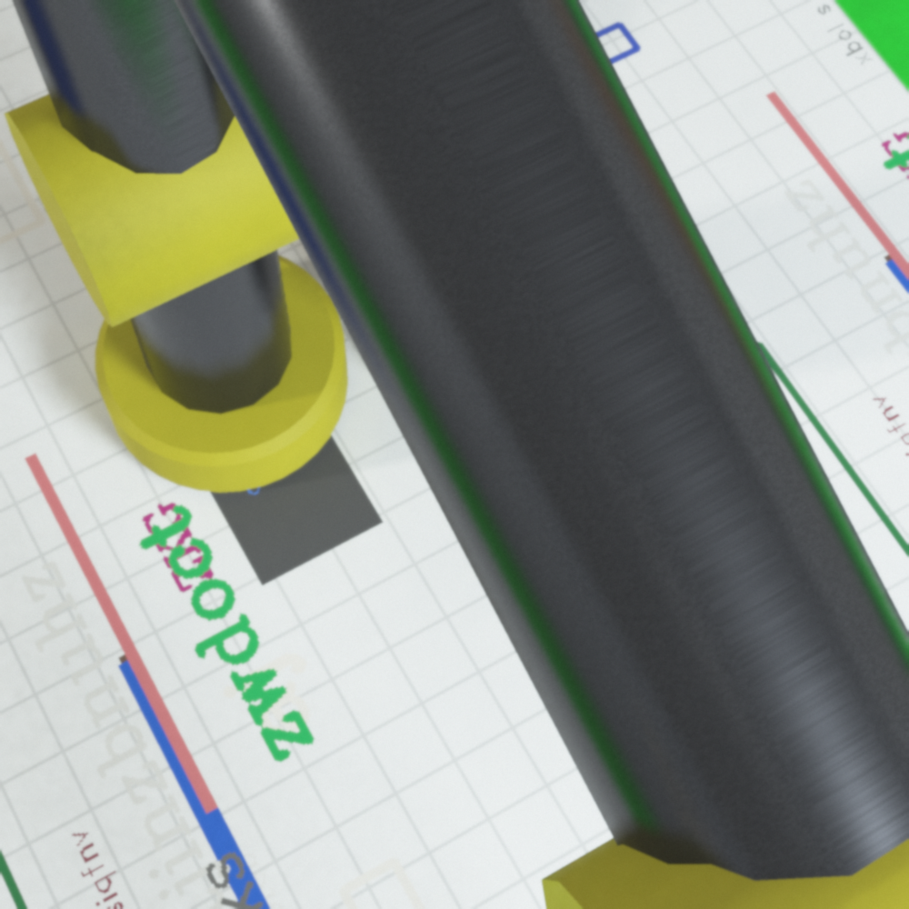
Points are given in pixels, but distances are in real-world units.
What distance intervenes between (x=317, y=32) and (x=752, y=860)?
14.2 centimetres

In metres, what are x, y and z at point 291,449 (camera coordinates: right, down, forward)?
(-0.066, -0.002, 0.678)

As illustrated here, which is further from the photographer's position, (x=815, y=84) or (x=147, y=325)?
(x=815, y=84)

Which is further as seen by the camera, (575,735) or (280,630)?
(280,630)

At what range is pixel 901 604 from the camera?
26.80 inches

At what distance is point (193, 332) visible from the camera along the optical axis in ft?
2.000

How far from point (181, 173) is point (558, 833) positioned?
0.288 m

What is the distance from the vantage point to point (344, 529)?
0.691m

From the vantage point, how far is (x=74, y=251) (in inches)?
21.74

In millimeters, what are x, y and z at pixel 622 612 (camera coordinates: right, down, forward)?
(25, 24, 255)

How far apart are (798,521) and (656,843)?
5.5cm

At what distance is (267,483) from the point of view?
69.4 centimetres

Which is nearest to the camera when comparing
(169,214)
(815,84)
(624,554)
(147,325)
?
(624,554)

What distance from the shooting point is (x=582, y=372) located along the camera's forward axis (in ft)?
0.827

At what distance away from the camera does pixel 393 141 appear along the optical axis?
25.3cm

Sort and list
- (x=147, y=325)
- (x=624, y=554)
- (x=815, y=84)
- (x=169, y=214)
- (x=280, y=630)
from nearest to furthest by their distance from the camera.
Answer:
(x=624, y=554) → (x=169, y=214) → (x=147, y=325) → (x=280, y=630) → (x=815, y=84)

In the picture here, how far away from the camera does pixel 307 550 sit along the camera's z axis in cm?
68.7

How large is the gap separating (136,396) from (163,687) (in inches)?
4.59

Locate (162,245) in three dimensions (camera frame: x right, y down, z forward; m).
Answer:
(-0.093, -0.066, 0.534)

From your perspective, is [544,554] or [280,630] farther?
[280,630]

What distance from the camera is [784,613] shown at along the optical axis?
254 mm

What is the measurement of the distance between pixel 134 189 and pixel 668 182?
28.9cm

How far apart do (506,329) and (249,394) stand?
42.1cm
